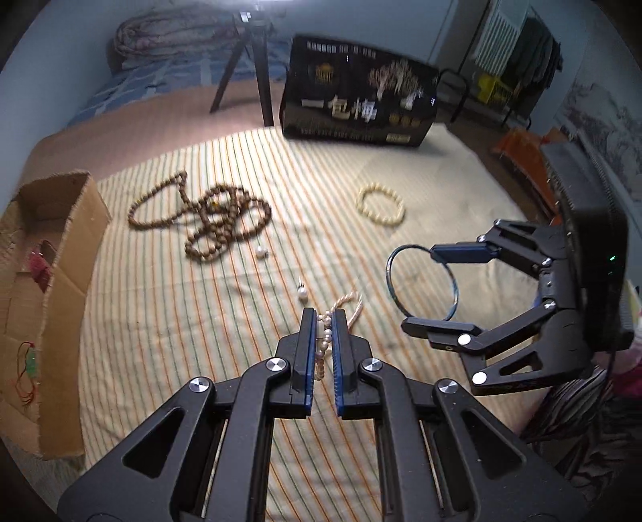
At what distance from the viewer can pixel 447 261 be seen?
0.195m

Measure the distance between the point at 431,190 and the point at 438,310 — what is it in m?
0.179

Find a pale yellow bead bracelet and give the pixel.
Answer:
(379, 203)

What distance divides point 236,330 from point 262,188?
0.151 m

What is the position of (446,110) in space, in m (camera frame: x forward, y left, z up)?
(1.598, -1.024, 1.179)

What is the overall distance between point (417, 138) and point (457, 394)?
38.9 centimetres

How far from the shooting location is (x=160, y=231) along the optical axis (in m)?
0.199

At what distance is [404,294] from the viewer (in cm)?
21.5

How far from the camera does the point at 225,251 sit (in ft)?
0.666

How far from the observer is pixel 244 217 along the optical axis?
228mm

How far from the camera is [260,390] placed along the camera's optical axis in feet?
0.214

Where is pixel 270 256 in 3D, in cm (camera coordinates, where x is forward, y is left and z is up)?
(21.0, 4.4, -0.3)

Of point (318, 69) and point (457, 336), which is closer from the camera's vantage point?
point (457, 336)

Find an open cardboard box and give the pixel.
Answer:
[60,257]

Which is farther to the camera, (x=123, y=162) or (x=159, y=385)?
(x=123, y=162)

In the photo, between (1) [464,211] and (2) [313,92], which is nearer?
(2) [313,92]

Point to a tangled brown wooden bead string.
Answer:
(209, 219)

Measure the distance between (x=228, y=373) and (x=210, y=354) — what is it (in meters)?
0.019

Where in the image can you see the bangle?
(421, 283)

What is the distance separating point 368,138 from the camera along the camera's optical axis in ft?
1.100

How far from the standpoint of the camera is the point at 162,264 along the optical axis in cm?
18.3

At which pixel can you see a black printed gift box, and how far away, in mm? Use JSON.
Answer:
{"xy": [357, 105], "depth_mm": 295}
